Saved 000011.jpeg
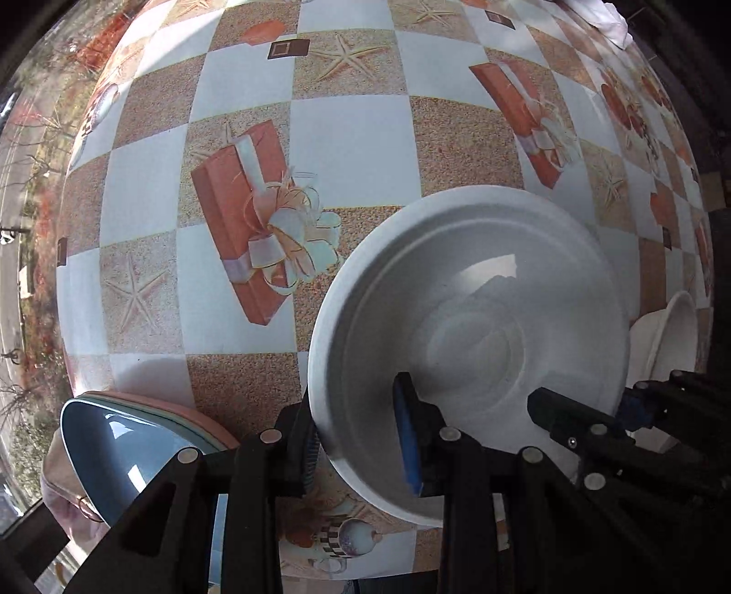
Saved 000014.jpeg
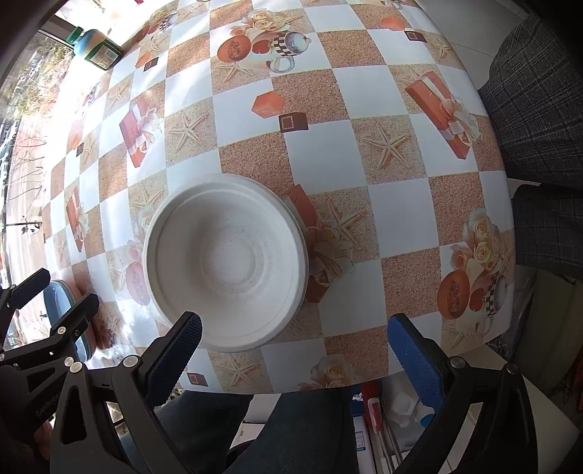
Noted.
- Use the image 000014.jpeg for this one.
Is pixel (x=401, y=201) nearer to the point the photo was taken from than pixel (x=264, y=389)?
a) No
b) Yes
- b
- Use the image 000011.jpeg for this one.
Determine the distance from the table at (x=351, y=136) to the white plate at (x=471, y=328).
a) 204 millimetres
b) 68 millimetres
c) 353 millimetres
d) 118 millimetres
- d
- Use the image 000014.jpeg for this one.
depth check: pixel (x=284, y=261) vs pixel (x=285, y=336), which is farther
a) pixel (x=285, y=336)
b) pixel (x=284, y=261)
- a
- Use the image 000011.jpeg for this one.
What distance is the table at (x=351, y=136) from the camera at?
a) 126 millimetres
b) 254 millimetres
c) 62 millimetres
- a
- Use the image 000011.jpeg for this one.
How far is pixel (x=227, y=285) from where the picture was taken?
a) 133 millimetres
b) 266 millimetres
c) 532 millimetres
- a
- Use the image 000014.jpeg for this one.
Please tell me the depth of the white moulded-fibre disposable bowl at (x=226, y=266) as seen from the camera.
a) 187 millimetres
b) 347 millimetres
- a
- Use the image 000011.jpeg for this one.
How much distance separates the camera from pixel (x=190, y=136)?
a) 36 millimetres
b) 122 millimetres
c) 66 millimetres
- b
